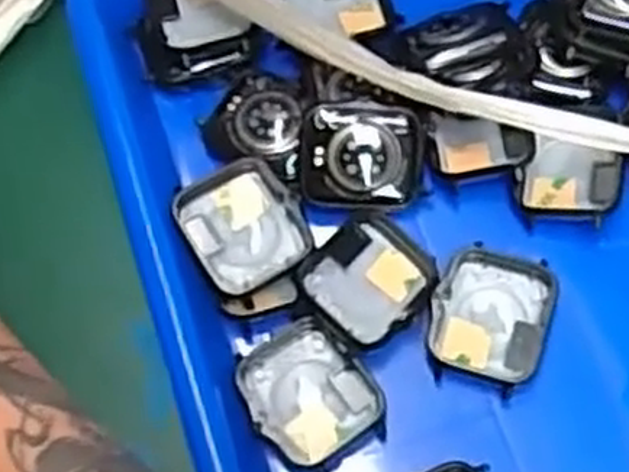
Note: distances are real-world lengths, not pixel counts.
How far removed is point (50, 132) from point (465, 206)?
0.518ft

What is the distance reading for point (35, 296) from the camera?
1.242ft

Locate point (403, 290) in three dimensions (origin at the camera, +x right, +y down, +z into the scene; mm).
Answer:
(30, 19, 365)

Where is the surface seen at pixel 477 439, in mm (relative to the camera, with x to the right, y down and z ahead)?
(53, 66, 347)

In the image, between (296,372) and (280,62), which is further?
(280,62)

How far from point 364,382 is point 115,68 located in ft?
0.50

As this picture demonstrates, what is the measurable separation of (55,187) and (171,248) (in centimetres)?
6.3

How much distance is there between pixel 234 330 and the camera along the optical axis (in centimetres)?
35.8

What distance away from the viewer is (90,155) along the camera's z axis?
1.320 ft

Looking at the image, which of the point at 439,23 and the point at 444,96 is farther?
the point at 439,23

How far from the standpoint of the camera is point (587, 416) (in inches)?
14.07

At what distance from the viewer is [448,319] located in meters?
0.36

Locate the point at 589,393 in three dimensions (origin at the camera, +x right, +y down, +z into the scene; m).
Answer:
(0.093, 0.053, 0.360)

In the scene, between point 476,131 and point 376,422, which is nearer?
point 376,422

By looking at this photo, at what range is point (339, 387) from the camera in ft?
1.16

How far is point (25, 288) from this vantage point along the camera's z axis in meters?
0.38

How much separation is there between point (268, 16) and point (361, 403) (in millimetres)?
134

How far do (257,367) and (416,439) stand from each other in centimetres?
5.7

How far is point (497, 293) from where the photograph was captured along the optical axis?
36.0 cm

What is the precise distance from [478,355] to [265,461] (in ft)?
0.26

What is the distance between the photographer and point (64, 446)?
27.0 centimetres
